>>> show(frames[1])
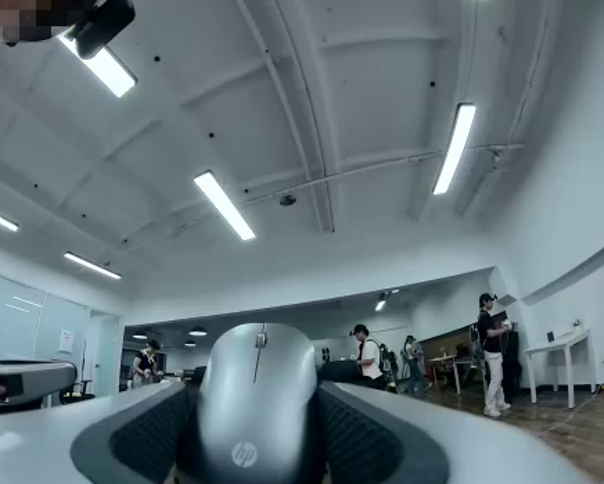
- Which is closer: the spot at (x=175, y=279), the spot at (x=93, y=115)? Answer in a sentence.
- Comparing how far the spot at (x=175, y=279) and the spot at (x=93, y=115) are from the camera, the nearer is the spot at (x=93, y=115).
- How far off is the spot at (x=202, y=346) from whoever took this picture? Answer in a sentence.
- Seen from the camera, the spot at (x=202, y=346) lies at a depth of 503 cm.
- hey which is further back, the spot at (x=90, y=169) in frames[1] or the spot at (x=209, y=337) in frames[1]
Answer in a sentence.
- Between the spot at (x=90, y=169) in frames[1] and the spot at (x=209, y=337) in frames[1], the one lying at greater depth is the spot at (x=209, y=337) in frames[1].
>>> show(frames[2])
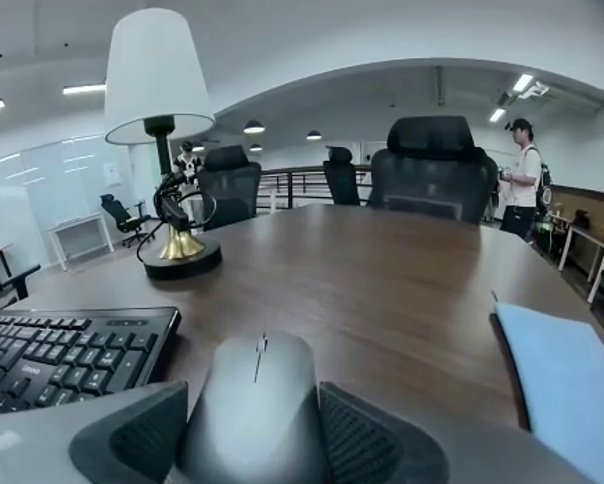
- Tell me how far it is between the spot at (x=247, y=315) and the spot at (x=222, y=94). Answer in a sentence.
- From the spot at (x=247, y=315) to the spot at (x=222, y=94) it is 427 cm.
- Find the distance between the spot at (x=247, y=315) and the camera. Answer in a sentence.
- The spot at (x=247, y=315) lies at roughly 19 cm from the camera.
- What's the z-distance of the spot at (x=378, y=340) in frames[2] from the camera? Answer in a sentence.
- Measured from the camera, the spot at (x=378, y=340) in frames[2] is 16 cm away.
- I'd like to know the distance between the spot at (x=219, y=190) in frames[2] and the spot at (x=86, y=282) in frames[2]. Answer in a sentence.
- From the spot at (x=219, y=190) in frames[2] to the spot at (x=86, y=282) in frames[2] it is 146 cm.
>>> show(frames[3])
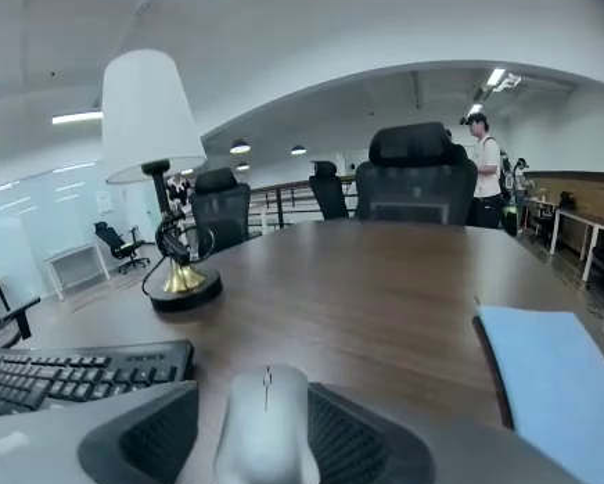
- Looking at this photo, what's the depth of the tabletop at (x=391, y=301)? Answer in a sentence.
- Measured from the camera, the tabletop at (x=391, y=301) is 27 cm away.
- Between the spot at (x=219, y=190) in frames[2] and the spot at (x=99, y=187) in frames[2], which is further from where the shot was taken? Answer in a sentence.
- Of the spot at (x=99, y=187) in frames[2] and the spot at (x=219, y=190) in frames[2], the one with the larger depth is the spot at (x=99, y=187) in frames[2].
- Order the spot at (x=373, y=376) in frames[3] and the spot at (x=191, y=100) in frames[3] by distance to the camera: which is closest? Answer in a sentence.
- Checking the spot at (x=373, y=376) in frames[3] against the spot at (x=191, y=100) in frames[3], the one with less depth is the spot at (x=373, y=376) in frames[3].
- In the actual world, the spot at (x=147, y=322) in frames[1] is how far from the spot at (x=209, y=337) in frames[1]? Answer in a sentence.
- A straight line from the spot at (x=147, y=322) in frames[1] to the spot at (x=209, y=337) in frames[1] would be 187 cm long.
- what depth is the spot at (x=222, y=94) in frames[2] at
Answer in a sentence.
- The camera is separated from the spot at (x=222, y=94) in frames[2] by 325 cm.
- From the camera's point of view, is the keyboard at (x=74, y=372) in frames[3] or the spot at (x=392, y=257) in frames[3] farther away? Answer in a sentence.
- Depth comparison of the spot at (x=392, y=257) in frames[3] and the keyboard at (x=74, y=372) in frames[3]: the farther is the spot at (x=392, y=257) in frames[3].
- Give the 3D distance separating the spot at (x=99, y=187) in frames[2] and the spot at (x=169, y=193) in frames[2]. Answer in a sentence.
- The spot at (x=99, y=187) in frames[2] and the spot at (x=169, y=193) in frames[2] are 504 cm apart.
